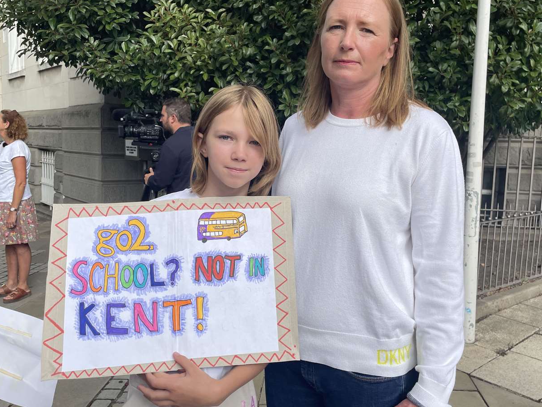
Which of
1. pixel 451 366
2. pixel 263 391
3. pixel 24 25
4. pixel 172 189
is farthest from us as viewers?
pixel 24 25

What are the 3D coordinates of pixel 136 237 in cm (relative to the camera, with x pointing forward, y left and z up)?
(155, 39, -10)

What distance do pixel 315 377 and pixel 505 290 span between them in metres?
4.82

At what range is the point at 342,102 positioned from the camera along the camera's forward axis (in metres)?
1.61

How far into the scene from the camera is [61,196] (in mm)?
11190

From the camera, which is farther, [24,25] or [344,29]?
[24,25]

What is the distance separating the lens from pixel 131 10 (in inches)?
250

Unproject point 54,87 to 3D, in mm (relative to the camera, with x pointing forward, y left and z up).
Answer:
(11554, 4639, 2479)

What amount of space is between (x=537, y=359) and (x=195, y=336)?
3.72 metres

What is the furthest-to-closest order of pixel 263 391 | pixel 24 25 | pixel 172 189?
pixel 24 25
pixel 172 189
pixel 263 391

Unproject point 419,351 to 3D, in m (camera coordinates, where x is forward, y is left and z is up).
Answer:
(1.47, -0.40, -0.40)

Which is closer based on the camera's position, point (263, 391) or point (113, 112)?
point (263, 391)

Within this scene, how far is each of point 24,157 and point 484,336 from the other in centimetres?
498

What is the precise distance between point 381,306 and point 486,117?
3.87 meters

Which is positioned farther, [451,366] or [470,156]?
[470,156]

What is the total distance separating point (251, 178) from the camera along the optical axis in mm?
1625

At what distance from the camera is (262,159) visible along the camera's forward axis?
162 centimetres

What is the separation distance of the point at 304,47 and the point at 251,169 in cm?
325

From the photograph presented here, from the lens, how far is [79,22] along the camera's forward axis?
20.0 ft

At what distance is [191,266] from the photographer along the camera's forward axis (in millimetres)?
1546

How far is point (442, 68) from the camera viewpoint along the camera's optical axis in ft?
14.2

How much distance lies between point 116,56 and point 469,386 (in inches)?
182

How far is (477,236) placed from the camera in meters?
4.42
